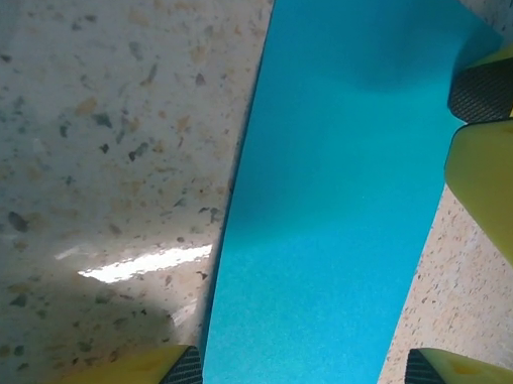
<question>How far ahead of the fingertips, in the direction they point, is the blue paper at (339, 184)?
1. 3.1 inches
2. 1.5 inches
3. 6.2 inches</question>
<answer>2</answer>
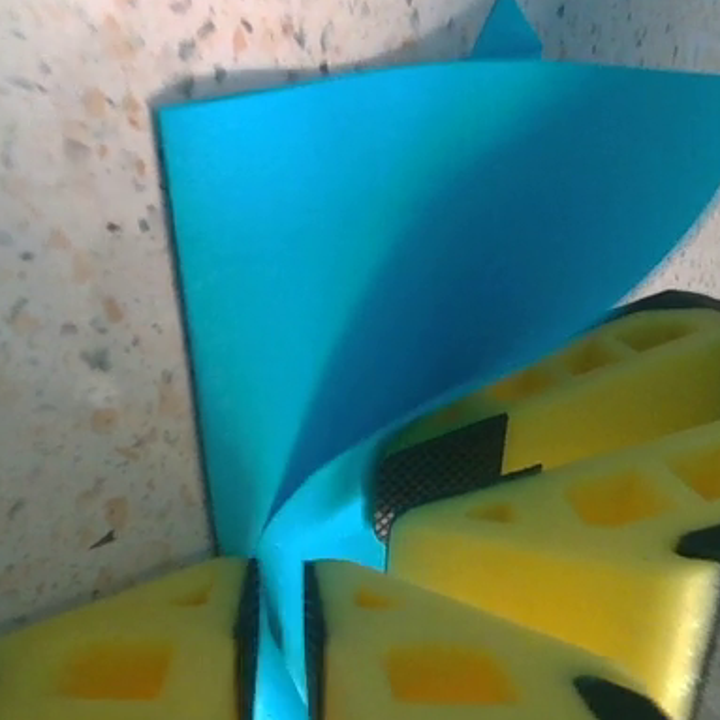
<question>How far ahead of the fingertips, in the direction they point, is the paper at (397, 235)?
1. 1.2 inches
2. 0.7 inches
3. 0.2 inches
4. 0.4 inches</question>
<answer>1</answer>
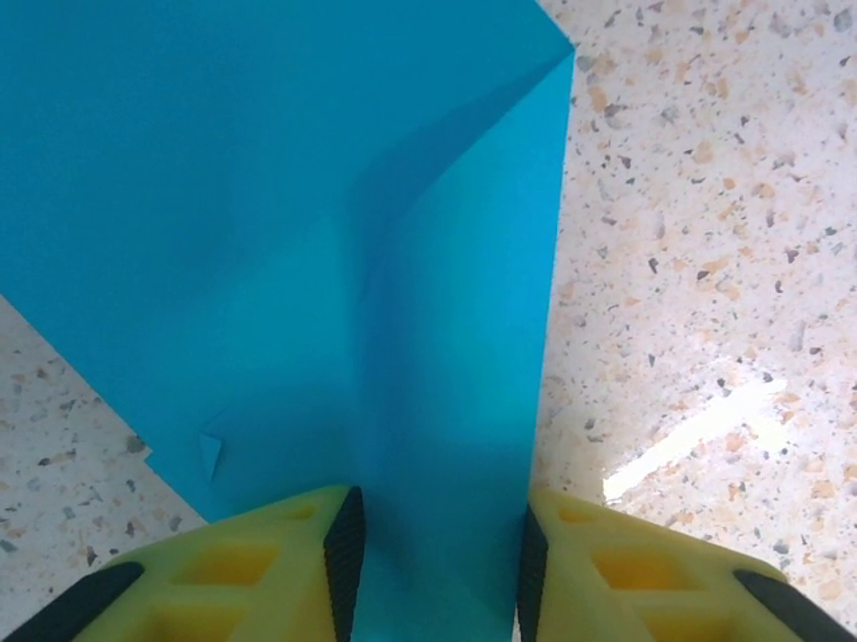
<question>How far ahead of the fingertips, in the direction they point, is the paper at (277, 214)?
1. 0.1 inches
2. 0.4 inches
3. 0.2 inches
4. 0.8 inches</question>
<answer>4</answer>
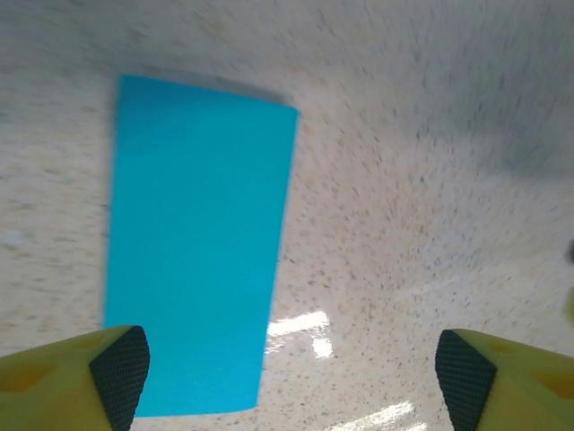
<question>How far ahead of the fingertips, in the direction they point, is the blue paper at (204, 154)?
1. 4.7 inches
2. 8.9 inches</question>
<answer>1</answer>
